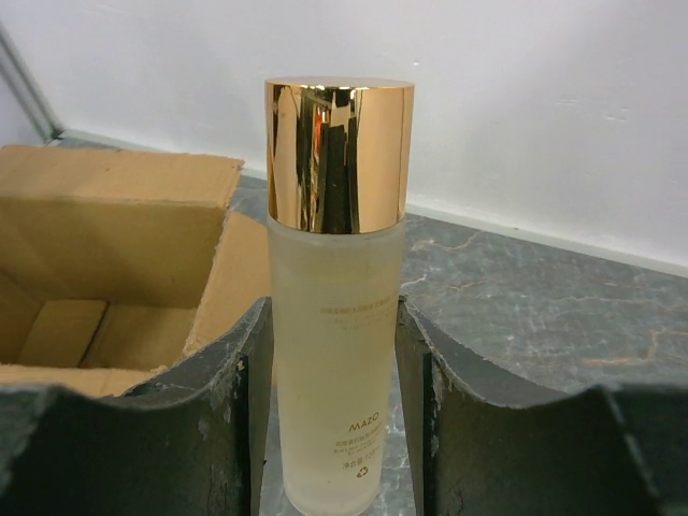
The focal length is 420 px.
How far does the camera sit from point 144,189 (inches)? 14.2 in
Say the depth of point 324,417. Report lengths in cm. 14.0 cm
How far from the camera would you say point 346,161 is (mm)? 106 mm
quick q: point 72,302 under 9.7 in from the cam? no
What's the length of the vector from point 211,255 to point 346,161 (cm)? 32.0 cm
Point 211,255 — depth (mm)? 399 mm
